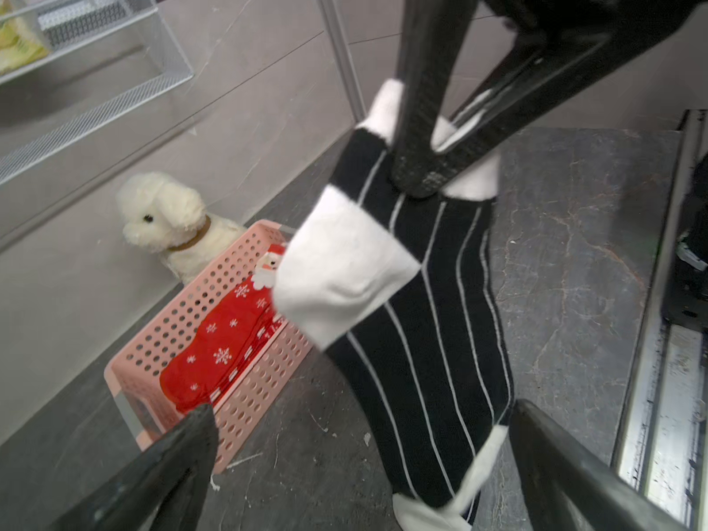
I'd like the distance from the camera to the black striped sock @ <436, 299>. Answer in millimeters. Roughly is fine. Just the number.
115
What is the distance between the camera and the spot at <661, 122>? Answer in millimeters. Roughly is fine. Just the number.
508
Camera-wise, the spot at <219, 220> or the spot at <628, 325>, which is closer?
spot at <628, 325>
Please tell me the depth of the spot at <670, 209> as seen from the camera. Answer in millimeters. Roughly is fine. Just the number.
381
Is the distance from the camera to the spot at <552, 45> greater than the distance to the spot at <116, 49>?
No
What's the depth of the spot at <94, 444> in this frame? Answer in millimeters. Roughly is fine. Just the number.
446
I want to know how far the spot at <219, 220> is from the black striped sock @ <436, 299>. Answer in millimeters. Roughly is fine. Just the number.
493
